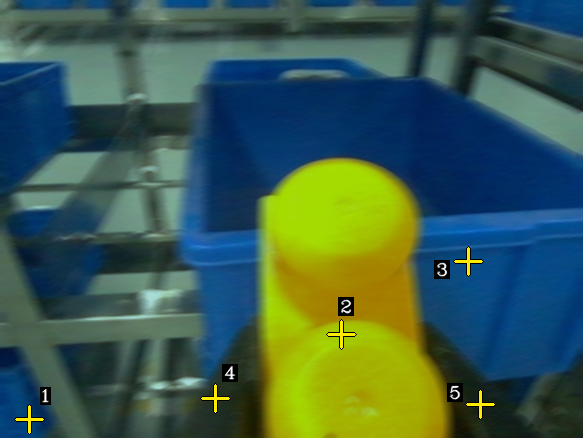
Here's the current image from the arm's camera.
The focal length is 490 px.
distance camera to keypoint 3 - 34.8 centimetres
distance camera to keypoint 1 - 80.2 centimetres
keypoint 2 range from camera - 7.0 centimetres
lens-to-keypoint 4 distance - 6.9 centimetres
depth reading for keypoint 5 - 6.9 centimetres
